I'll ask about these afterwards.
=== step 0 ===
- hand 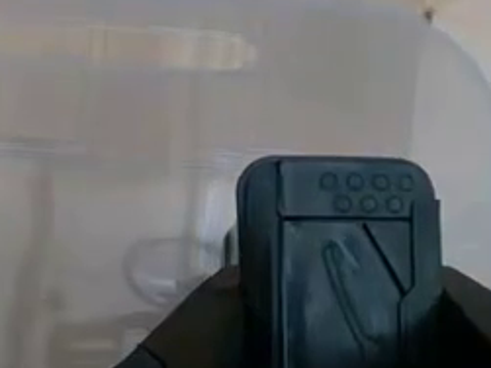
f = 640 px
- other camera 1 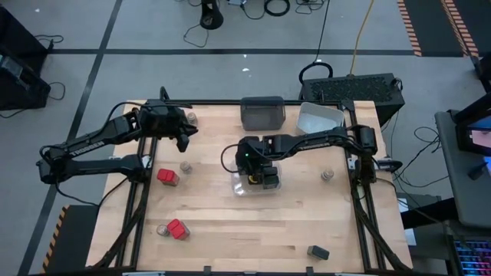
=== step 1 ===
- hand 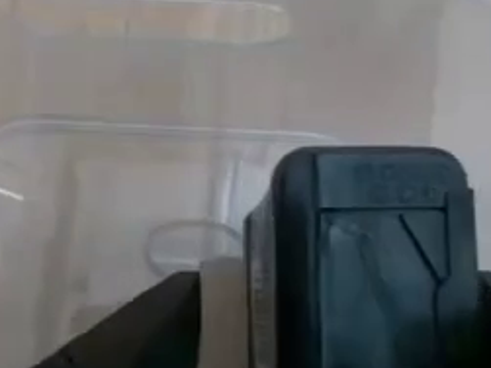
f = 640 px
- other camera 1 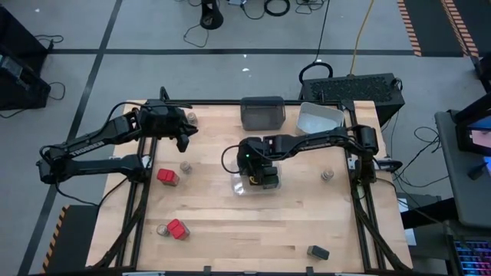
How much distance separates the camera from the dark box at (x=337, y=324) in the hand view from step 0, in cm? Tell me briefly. Depth: 8.7 cm.
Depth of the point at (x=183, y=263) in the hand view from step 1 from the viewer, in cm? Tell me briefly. Close to 17.8 cm.
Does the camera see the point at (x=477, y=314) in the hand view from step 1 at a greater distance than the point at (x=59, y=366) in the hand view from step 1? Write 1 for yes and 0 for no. 1
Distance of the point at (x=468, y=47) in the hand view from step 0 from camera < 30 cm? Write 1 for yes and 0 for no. 1
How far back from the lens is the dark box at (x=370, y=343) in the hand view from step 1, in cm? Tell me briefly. 9.2 cm.
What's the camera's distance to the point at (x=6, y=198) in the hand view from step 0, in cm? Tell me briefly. Estimated at 17.8 cm.
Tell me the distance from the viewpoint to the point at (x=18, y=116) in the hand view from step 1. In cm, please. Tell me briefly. Roughly 18.4 cm from the viewpoint.
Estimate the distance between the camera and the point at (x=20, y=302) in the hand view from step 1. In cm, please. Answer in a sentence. That's 17.6 cm.
